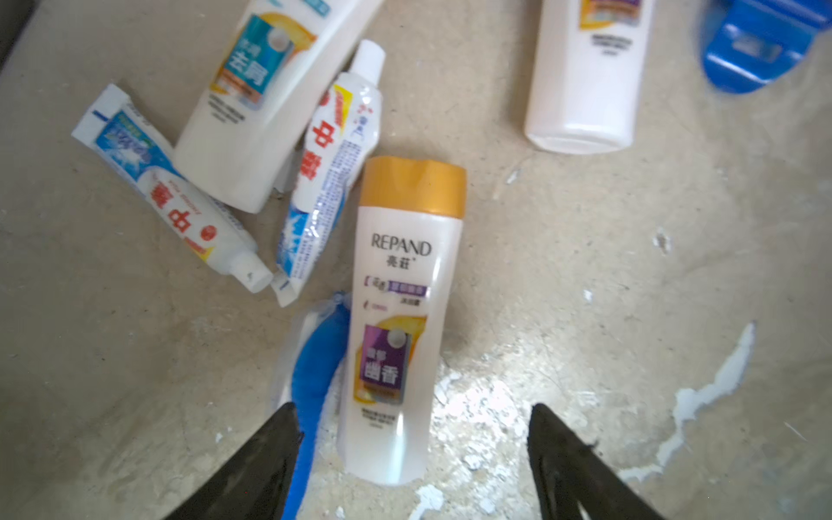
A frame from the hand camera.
What gripper opening do I need for the bottle? I'd say 3.6 centimeters.
Estimate how far the bottle seen at (404,270) lies from the toothbrush seen at (314,360) in the physical scene. approx 5.3 centimeters
What is the real-world size of the bottle at its longest? Best guess, 11.8 centimeters.
